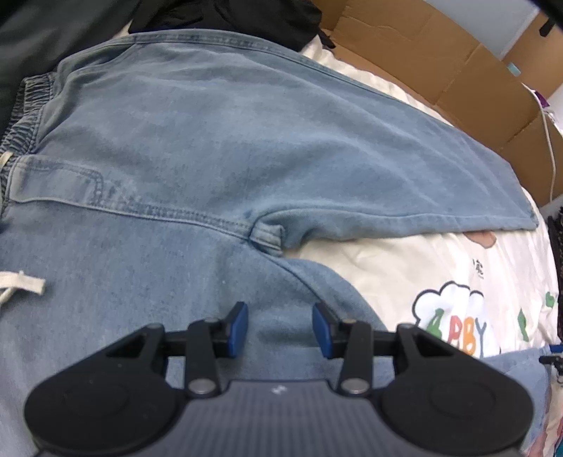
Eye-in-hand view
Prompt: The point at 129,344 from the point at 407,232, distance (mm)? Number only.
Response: 269

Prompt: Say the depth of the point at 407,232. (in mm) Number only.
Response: 257

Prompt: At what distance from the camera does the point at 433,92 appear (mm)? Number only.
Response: 462

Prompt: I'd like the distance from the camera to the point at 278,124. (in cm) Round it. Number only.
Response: 25

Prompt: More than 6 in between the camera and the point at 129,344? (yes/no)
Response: no

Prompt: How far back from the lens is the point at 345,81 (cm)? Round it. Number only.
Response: 32

